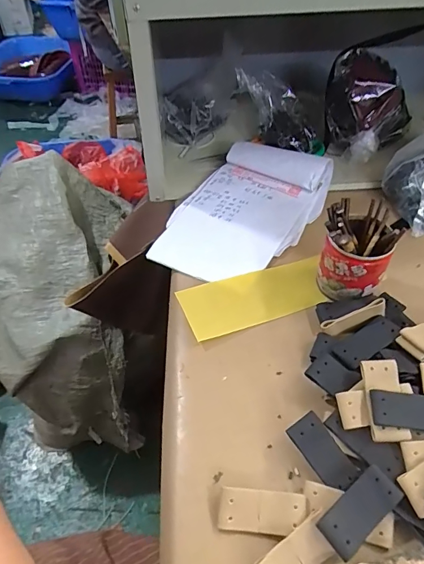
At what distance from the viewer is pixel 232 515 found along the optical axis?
0.952ft

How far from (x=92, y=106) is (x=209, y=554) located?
6.642 ft

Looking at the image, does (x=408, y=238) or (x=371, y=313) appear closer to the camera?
(x=371, y=313)

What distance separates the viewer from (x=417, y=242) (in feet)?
1.57

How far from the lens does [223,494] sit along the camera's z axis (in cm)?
29.5

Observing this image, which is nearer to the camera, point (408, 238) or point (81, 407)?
point (408, 238)

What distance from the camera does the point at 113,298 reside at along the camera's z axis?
63.3 cm

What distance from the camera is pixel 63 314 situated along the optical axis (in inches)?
30.72

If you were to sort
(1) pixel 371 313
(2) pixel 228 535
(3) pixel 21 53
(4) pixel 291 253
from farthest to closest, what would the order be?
(3) pixel 21 53 > (4) pixel 291 253 > (1) pixel 371 313 > (2) pixel 228 535

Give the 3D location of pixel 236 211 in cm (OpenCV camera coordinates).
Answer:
(3.0, -8.6, 51.0)

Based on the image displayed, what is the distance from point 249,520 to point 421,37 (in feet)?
2.32

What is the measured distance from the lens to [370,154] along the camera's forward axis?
1.871 ft

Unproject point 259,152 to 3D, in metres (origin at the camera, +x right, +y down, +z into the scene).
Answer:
(0.063, -0.175, 0.556)

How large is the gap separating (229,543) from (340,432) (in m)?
0.11

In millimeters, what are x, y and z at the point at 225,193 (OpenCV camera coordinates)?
(18, -111, 522)

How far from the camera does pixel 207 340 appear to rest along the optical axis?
1.280 ft

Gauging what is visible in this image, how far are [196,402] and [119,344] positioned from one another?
0.47 m

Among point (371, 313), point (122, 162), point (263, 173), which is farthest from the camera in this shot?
point (122, 162)

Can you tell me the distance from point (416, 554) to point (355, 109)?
0.47 metres

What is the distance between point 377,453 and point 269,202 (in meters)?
0.31

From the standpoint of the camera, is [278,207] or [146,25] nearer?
[146,25]

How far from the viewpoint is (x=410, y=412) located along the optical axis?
1.022 ft

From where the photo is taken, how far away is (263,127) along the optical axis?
1.984 ft
